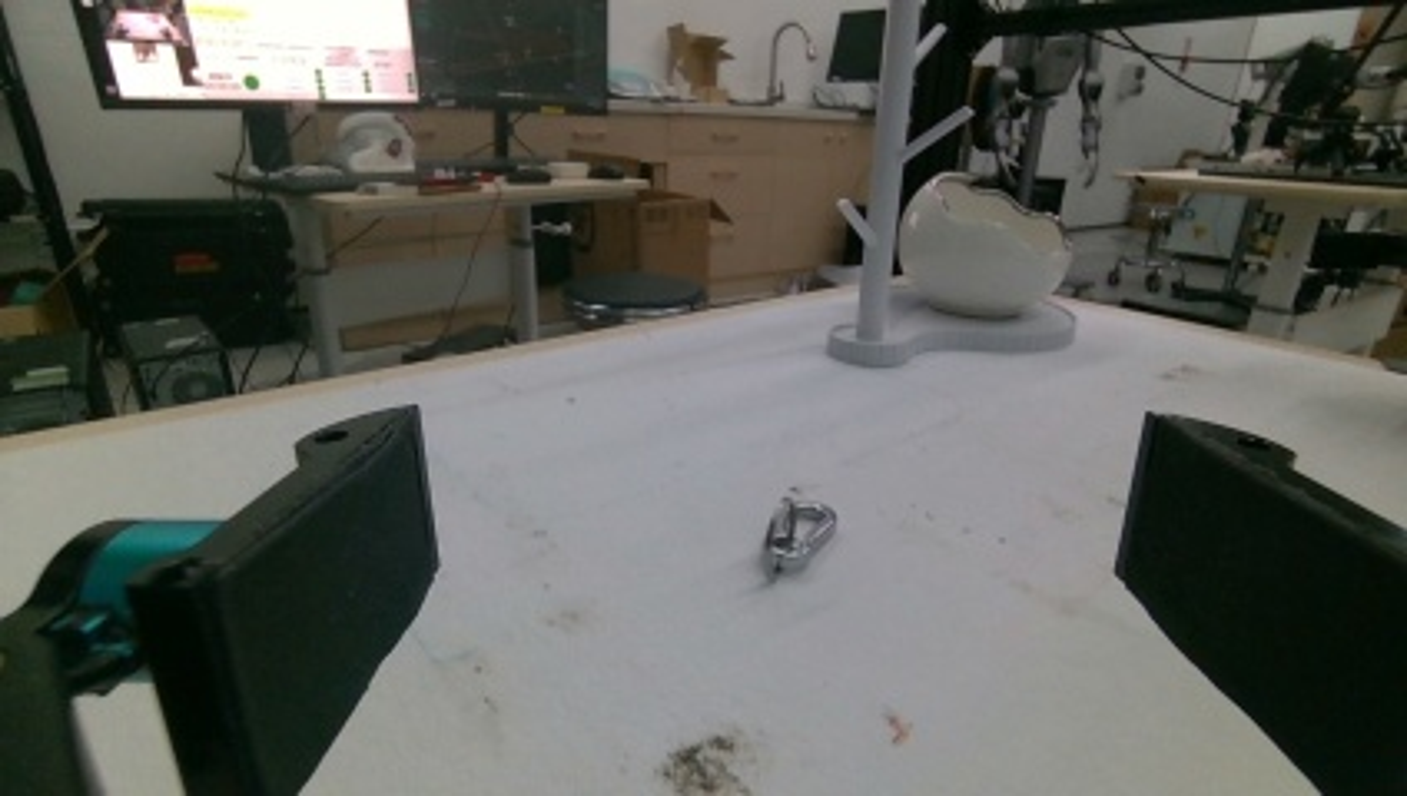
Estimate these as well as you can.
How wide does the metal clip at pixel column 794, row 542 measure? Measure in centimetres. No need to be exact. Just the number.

2

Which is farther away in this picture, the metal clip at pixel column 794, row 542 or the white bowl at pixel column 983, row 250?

white bowl

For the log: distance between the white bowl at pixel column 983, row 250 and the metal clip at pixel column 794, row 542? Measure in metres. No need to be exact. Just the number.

0.35

